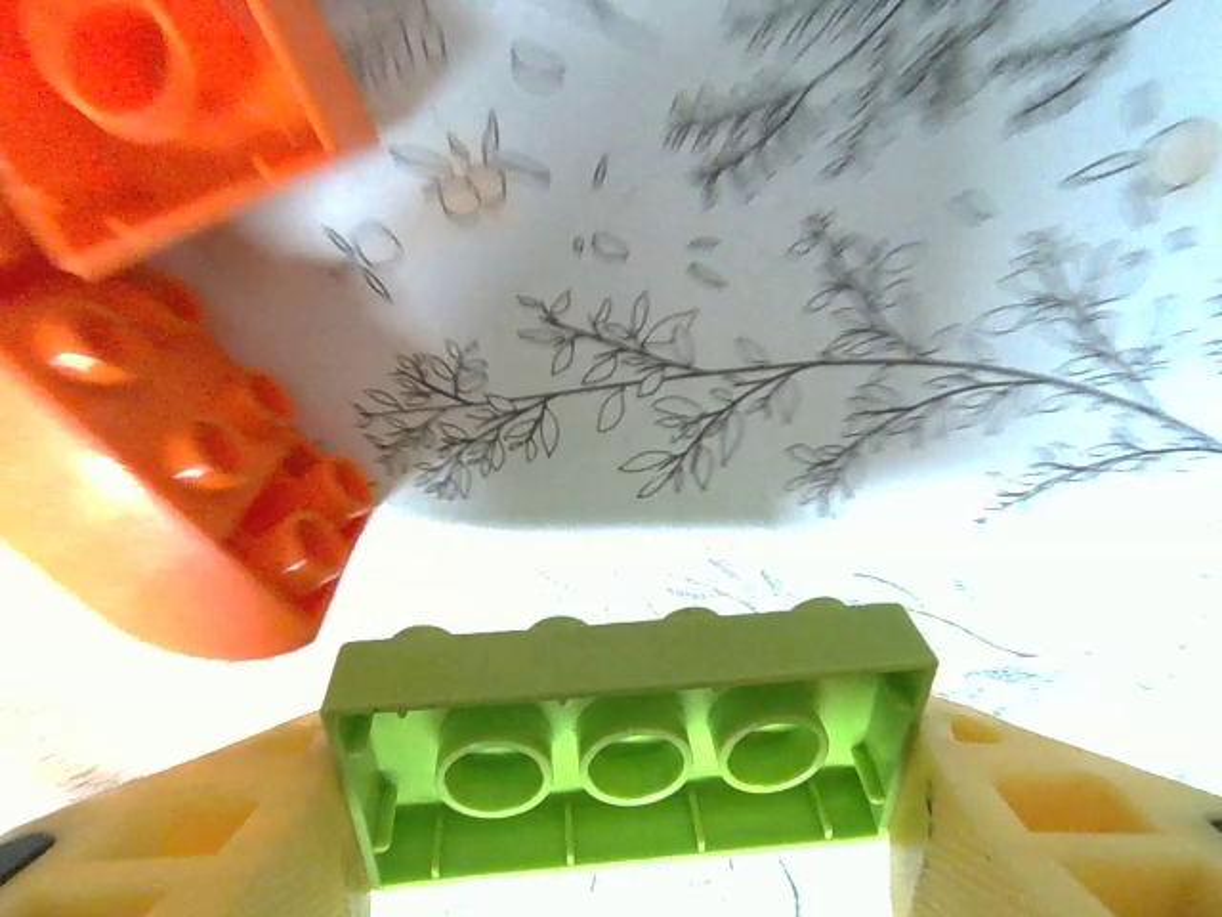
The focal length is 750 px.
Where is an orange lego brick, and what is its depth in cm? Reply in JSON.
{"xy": [163, 488], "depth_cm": 8.0}
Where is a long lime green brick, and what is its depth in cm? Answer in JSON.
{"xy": [562, 744], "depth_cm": 8.5}
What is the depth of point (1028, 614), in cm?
13.5
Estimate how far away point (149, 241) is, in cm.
7.6
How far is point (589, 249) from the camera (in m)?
0.101
